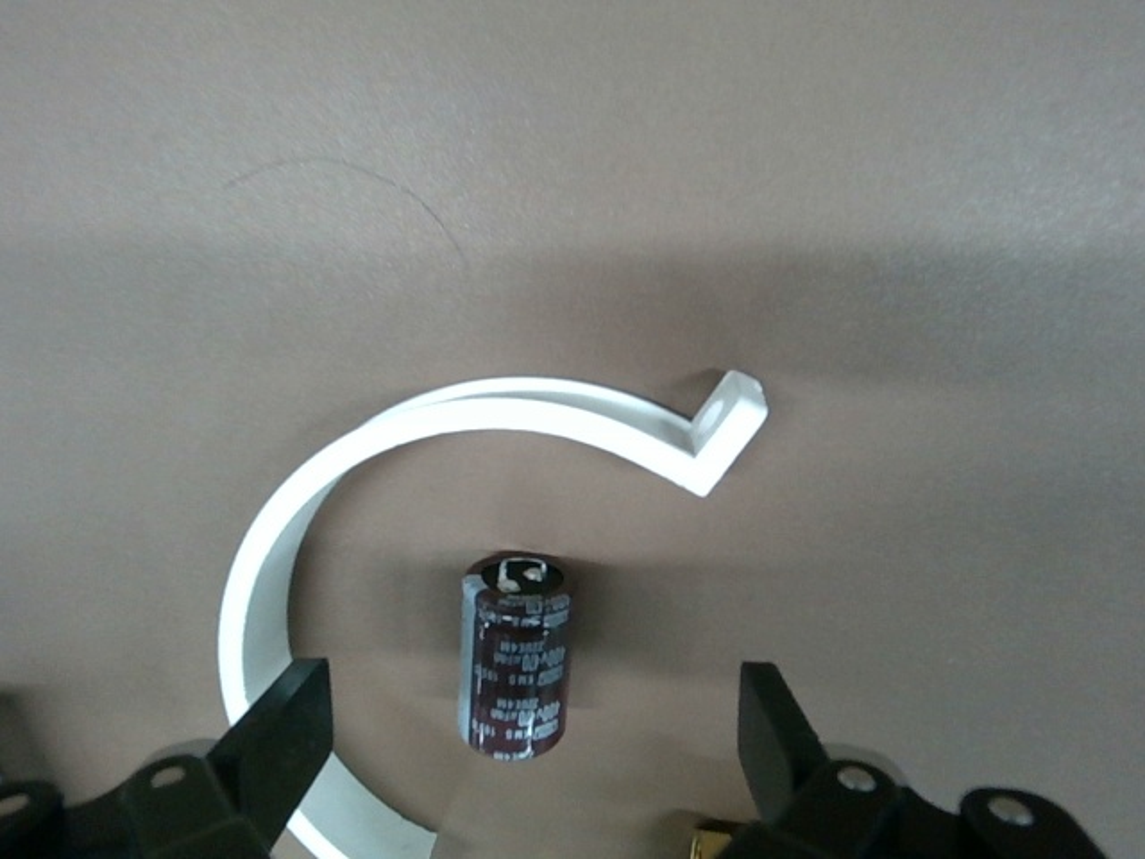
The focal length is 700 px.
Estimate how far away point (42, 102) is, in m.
0.172
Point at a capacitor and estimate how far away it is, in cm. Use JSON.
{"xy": [519, 655], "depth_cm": 17.0}
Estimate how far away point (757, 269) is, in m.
0.169
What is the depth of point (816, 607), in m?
0.191
